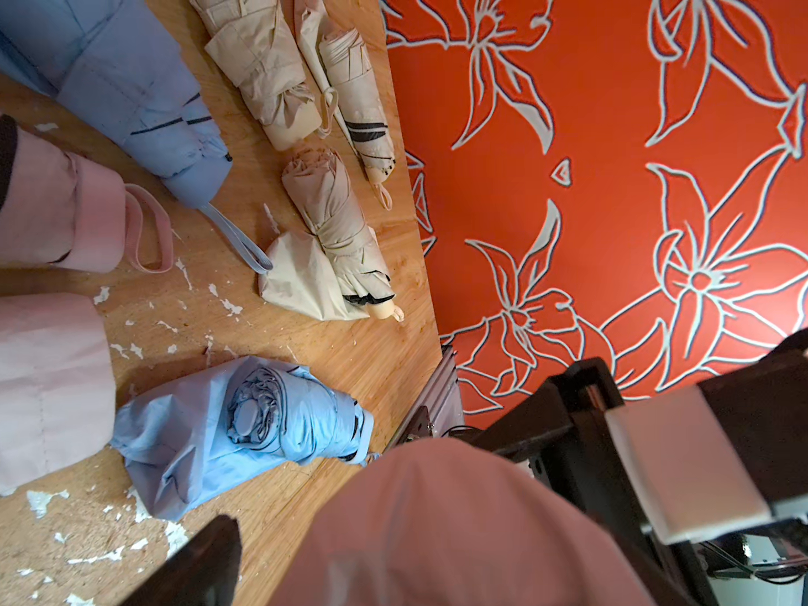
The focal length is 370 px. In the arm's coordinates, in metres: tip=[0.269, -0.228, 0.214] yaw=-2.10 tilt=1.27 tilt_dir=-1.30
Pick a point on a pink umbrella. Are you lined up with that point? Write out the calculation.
Pink umbrella: at (14, 202)
Where the gripper would land if lowered vertically: (17, 490)
Offset right in the image ≈ -0.040 m
Offset up in the image ≈ 0.110 m
Image right, in the arm's axes = (cos(yaw), sin(yaw)) = (cos(-2.10), sin(-2.10)) = (-0.505, -0.863)
Image up, in the arm's axes = (-sin(yaw), cos(yaw)) = (0.863, -0.505)
Move = offset right × image right + offset up × image up = -0.040 × (-0.505, -0.863) + 0.110 × (0.863, -0.505) = (0.115, -0.021) m
Goal = tip + move = (0.269, -0.228) + (0.115, -0.021) = (0.384, -0.249) m
Distance to move = √(0.115² + (-0.021)²) = 0.117 m
Lined up (within 0.02 m)? 0.117 ≥ 0.02, so no
